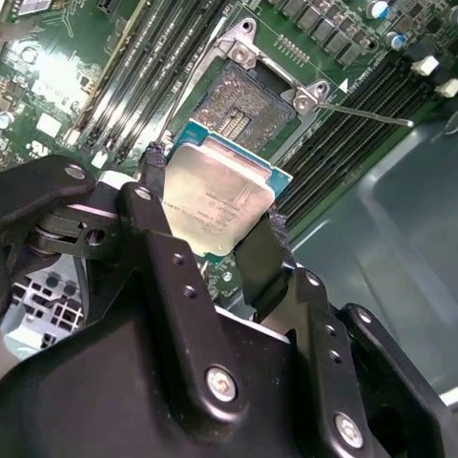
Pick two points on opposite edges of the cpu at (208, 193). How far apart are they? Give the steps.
Real size ≈ 4.2 cm
Edges: (165, 167), (257, 223)
Apparent size = √((257 - 165)² + (223 - 167)²) = 108 px
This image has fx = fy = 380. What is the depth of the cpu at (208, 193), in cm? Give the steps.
Depth = focal length · real size / apparent size = 380 · 4.2 / 108 = 14.8 cm
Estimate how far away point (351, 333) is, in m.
0.11
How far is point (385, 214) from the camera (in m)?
0.22
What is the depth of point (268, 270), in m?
0.13
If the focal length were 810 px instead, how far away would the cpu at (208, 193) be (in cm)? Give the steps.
Depth = focal length · real size / apparent size = 810 · 4.2 / 108 = 31.5 cm
